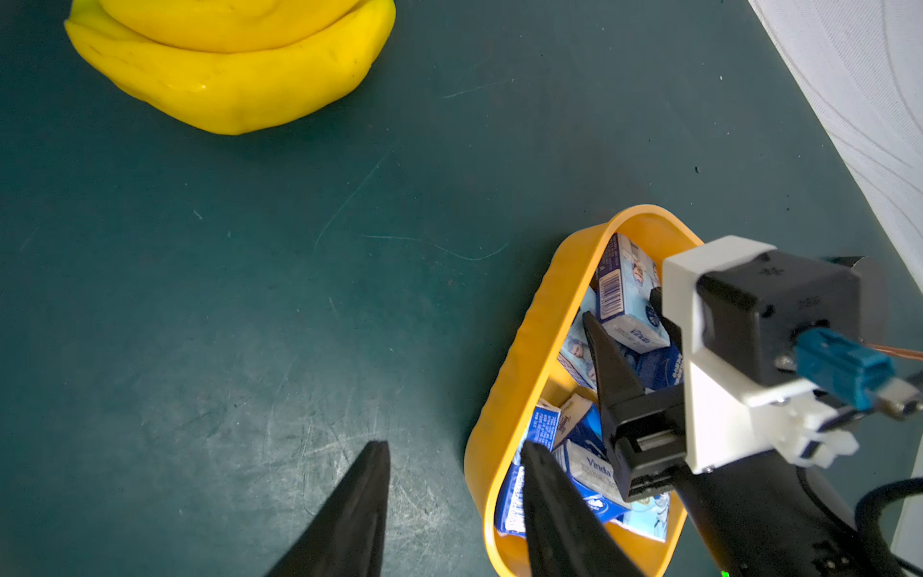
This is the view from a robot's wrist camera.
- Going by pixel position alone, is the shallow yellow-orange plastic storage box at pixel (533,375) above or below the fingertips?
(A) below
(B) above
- B
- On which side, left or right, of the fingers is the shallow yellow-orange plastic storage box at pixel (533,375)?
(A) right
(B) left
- A
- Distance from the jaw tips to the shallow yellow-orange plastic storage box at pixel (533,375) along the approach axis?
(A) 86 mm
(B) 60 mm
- A
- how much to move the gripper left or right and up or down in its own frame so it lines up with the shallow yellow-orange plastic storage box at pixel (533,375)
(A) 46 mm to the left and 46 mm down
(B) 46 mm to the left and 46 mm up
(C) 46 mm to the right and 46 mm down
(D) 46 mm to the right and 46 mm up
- C
